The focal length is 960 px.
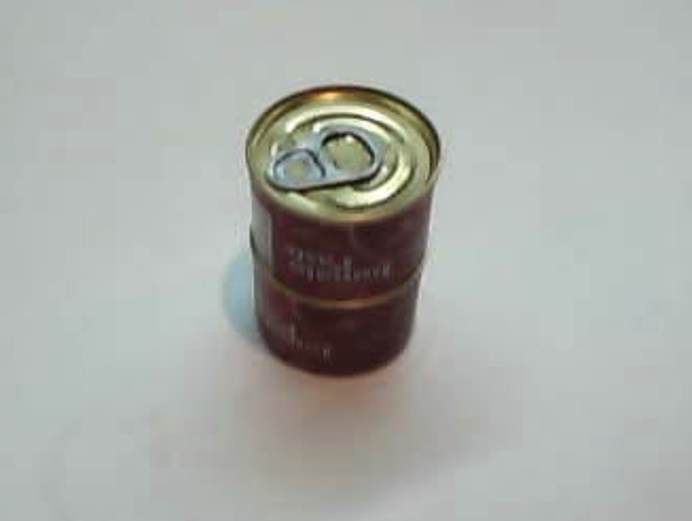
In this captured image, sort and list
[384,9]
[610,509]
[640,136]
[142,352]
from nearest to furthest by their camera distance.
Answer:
[610,509], [142,352], [640,136], [384,9]

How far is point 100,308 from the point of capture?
1.042ft

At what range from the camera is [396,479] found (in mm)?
283

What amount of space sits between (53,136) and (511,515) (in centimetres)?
22.1

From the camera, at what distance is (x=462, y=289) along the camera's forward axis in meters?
0.330

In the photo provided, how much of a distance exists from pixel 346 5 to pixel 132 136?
125mm

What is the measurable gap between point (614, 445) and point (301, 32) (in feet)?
0.726

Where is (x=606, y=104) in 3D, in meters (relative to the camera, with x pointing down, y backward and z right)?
(-0.062, -0.395, 0.103)

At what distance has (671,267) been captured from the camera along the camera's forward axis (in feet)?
1.117

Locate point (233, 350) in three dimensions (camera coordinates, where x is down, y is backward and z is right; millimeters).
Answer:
(29, -309, -36)

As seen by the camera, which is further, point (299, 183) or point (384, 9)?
point (384, 9)

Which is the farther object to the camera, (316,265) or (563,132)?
(563,132)

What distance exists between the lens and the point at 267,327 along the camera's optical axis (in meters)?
0.303

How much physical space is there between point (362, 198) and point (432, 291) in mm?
84

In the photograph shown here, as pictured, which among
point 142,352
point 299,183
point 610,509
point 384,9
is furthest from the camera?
point 384,9

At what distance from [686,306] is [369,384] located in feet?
0.357

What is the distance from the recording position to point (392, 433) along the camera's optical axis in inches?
11.53

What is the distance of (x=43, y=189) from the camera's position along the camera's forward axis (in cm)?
35.2

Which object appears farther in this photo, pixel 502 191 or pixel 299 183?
pixel 502 191

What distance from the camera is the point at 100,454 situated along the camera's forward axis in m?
0.283

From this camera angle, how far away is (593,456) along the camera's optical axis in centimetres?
29.2

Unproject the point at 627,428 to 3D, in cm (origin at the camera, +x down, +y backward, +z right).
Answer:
(4.9, -29.8, 8.2)

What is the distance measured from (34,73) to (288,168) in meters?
0.191
